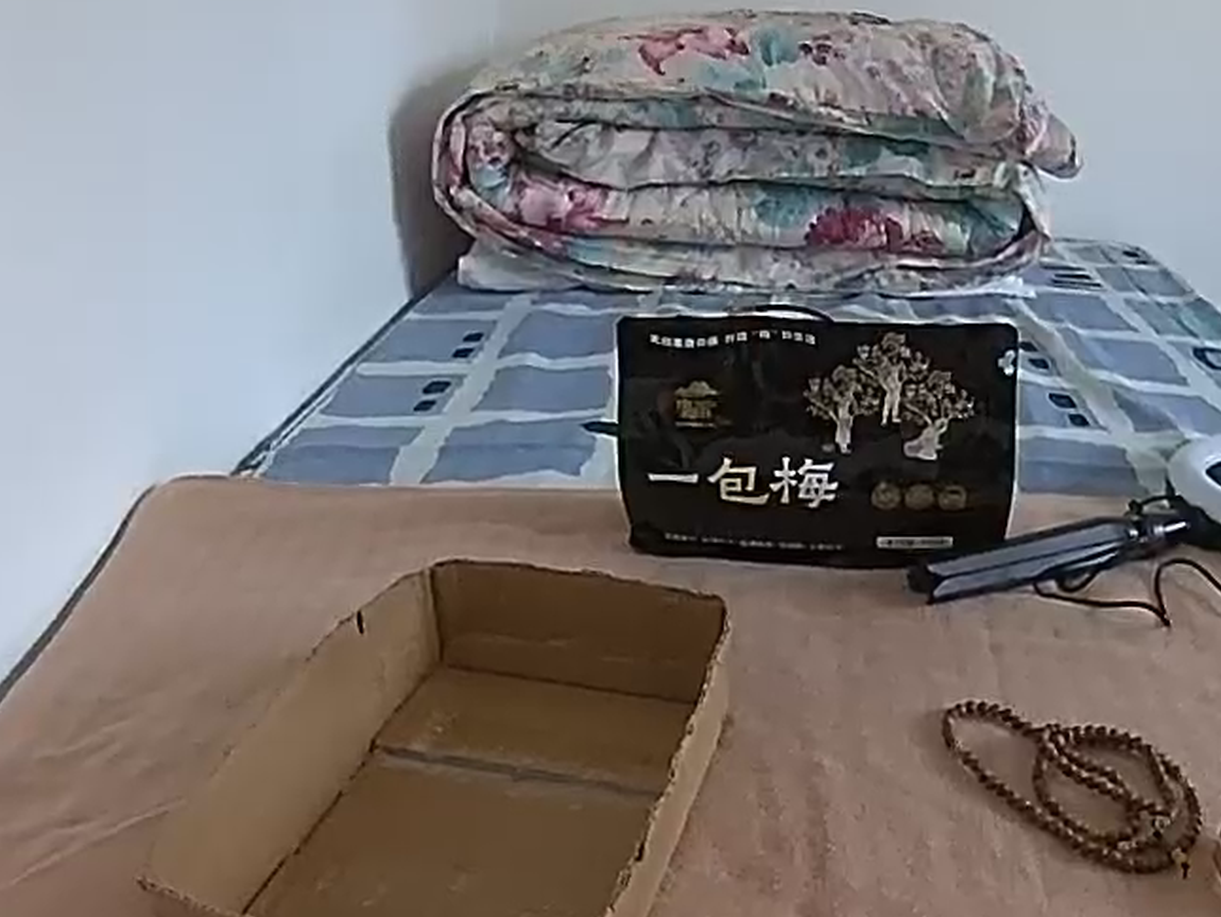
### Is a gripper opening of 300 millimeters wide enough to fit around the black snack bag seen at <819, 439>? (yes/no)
yes

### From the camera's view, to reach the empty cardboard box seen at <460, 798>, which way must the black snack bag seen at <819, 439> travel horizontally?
left

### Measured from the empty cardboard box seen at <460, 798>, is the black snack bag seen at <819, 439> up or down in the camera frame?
up

